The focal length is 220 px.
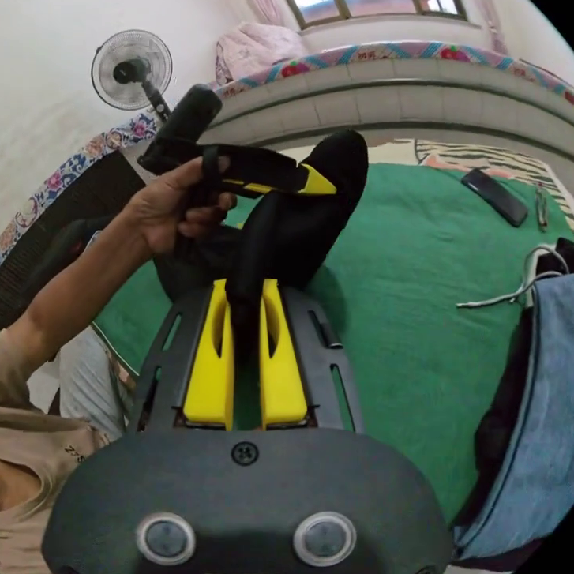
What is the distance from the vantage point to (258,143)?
156.5cm

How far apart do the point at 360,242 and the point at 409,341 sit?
0.900 feet

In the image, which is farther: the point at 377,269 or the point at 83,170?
the point at 83,170

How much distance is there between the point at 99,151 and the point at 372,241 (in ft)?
6.29

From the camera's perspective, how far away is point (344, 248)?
55.5cm

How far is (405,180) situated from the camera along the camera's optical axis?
0.62 meters

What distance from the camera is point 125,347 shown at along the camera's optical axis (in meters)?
0.59

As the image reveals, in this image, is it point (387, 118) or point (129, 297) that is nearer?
point (129, 297)

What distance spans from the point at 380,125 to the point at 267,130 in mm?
827

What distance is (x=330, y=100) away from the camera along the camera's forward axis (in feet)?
3.71

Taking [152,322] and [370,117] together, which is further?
[370,117]

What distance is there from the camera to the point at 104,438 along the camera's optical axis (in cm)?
43.8

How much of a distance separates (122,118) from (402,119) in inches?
84.94

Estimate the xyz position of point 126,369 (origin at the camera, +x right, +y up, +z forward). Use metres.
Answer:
(-0.479, -0.256, 0.530)

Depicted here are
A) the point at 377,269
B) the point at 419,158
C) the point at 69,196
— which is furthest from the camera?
the point at 69,196

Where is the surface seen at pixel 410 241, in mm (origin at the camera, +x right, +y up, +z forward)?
(306, 108, 502)

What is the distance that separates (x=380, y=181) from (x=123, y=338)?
3.321 ft

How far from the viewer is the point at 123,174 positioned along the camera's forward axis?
1311 mm

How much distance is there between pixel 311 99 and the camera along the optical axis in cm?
115.3

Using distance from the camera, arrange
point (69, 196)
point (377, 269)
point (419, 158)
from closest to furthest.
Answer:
point (377, 269) < point (419, 158) < point (69, 196)

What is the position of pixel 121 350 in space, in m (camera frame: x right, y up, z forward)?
(-0.542, -0.216, 0.585)

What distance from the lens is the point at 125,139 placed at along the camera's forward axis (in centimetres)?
123.5

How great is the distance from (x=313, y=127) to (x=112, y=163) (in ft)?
5.11
